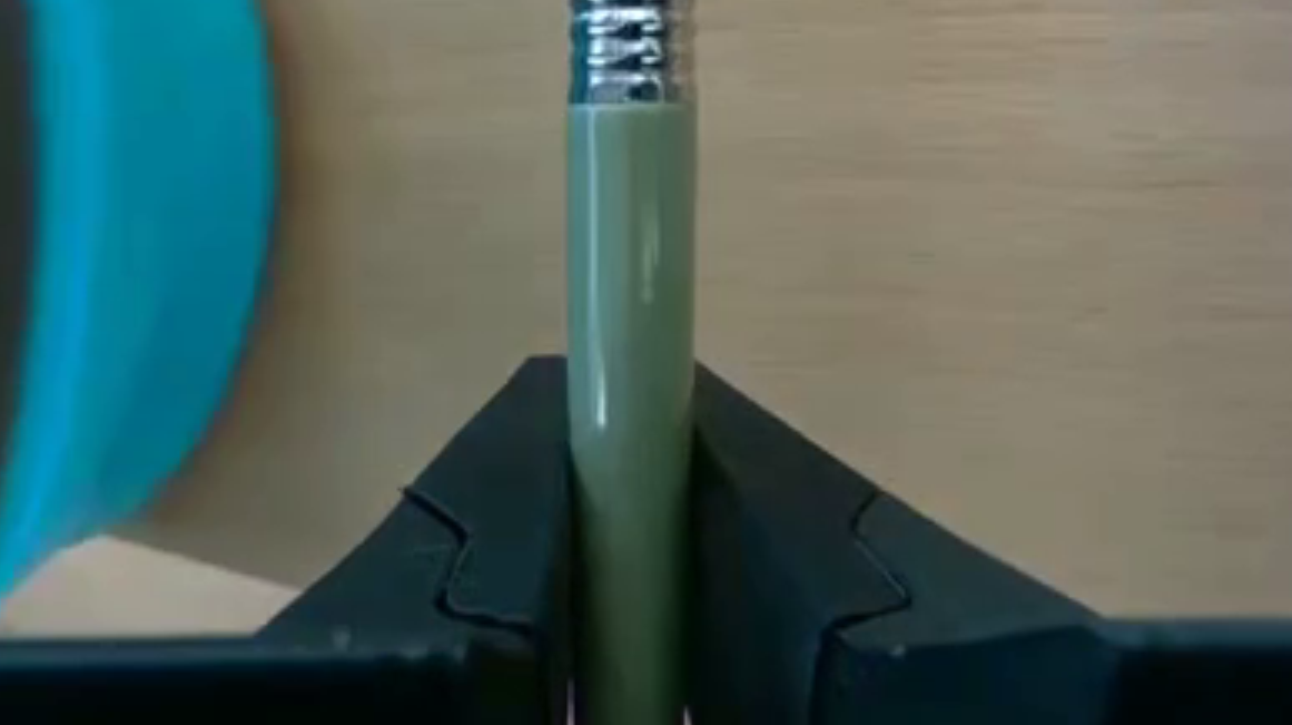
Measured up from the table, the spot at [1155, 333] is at 0 mm.
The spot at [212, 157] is 22 mm above the table.
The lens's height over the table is 135 mm.
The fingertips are 36 mm off the table.
